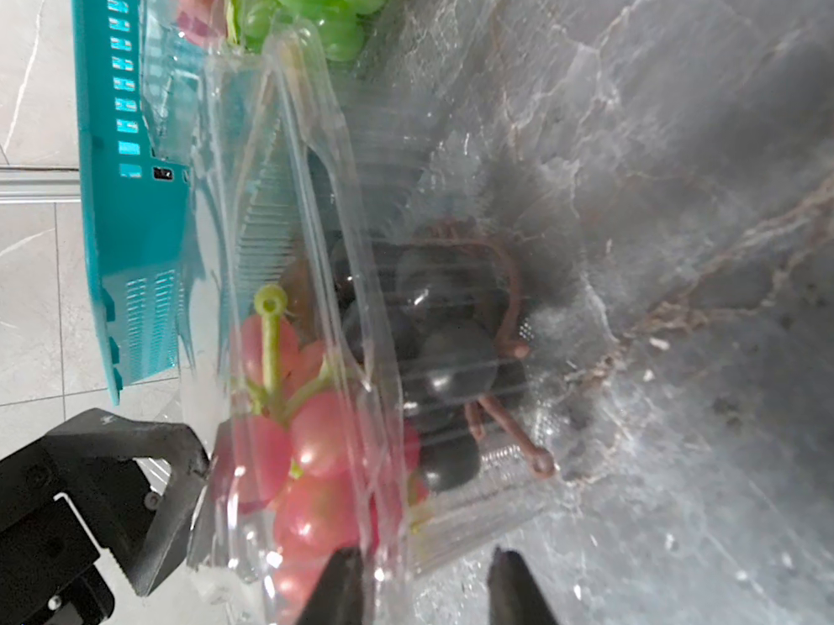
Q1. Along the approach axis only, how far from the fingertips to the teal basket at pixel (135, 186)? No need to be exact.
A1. About 18cm.

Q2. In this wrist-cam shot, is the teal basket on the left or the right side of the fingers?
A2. Left.

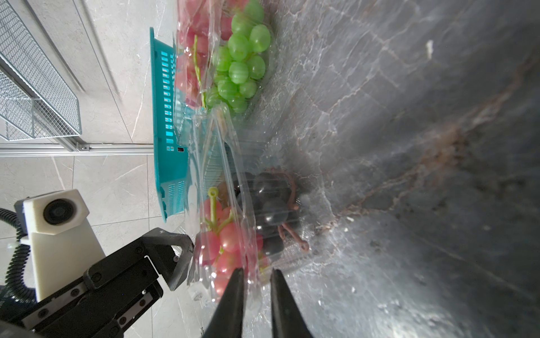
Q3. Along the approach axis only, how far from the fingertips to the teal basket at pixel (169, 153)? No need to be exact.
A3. About 17cm.

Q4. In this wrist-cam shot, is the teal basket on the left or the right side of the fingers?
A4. Left.

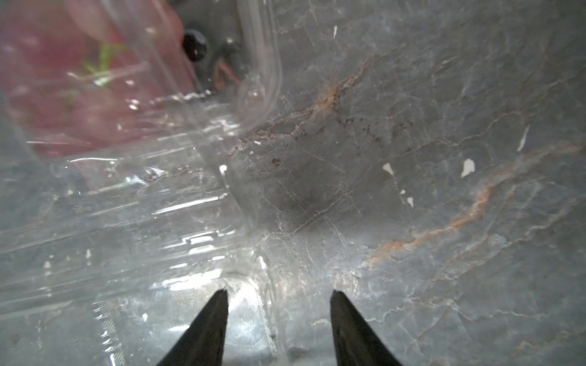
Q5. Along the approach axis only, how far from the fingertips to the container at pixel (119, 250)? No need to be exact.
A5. About 5cm.

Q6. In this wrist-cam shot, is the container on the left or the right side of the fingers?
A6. Left.

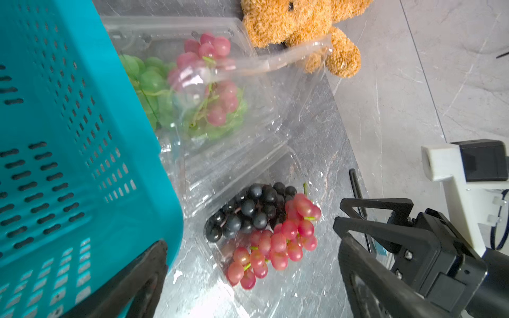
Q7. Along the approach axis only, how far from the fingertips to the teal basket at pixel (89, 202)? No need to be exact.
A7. About 5cm.

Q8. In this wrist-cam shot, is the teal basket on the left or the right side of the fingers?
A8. Left.

